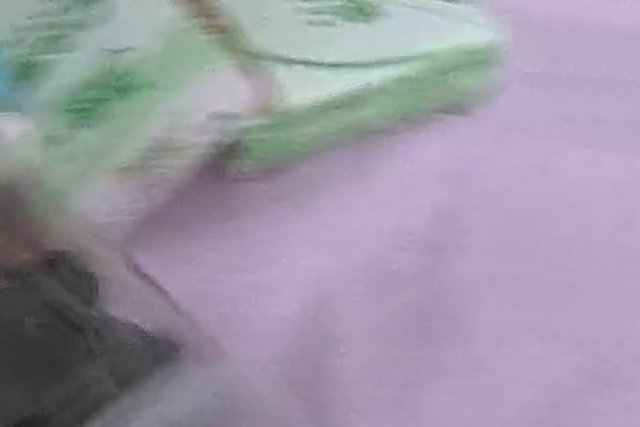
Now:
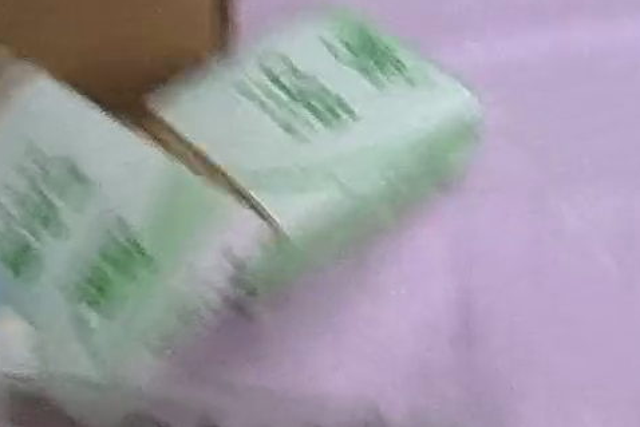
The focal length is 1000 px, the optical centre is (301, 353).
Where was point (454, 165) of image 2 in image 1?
[469, 91]
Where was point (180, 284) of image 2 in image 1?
[163, 128]
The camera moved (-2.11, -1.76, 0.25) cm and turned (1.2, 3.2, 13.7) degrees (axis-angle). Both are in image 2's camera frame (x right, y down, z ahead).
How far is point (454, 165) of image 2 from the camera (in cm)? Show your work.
Same point in image 1: (469, 91)
Lens distortion: too large to triangulate
Estimated depth ~ 20.2 cm
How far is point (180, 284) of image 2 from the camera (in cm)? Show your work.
Same point in image 1: (163, 128)
Lens distortion: too large to triangulate
Estimated depth ~ 16.1 cm
